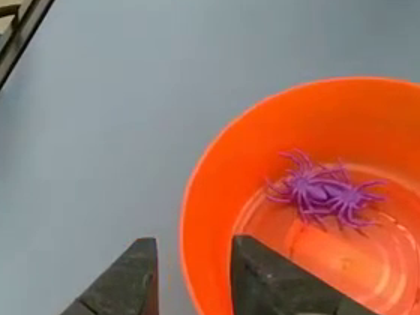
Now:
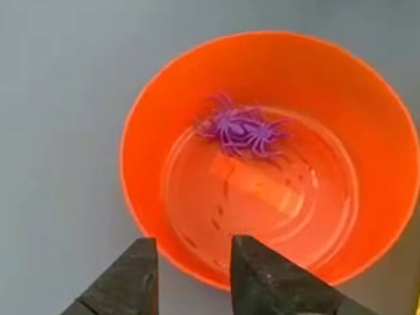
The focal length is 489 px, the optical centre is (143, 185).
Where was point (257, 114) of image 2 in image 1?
[341, 175]
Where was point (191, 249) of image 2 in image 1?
out of view
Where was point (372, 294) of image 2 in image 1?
out of view
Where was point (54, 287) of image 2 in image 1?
out of view
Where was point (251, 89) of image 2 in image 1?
[332, 145]
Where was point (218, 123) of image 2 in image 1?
[294, 186]
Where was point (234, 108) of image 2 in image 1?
[313, 168]
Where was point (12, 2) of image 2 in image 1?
[58, 53]
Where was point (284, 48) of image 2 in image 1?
[375, 97]
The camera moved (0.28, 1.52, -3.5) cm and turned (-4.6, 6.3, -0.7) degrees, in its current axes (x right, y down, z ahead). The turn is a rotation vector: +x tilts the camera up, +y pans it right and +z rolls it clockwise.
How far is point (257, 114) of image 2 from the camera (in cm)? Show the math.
Same point in image 1: (341, 175)
Lens distortion: small
With the camera's turn undone = (341, 175) rotated by (4.6, -6.3, 0.7) degrees = (282, 139)
Parallax in x = 282 - 257 = 25 px
Pixels from centre = 282 - 143 = 139 px
Depth = (focal length × move right - pixels from centre × move ahead) / parallax = (489 × 0.28 - 139 × (-3.5)) / 25 = (136.92 - (-486.5)) / 25 = 623.42 / 25 = 24.9 cm
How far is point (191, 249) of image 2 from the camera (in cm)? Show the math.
Same point in image 1: out of view, so can't triangulate
Depth by eye ≈ 22.5 cm
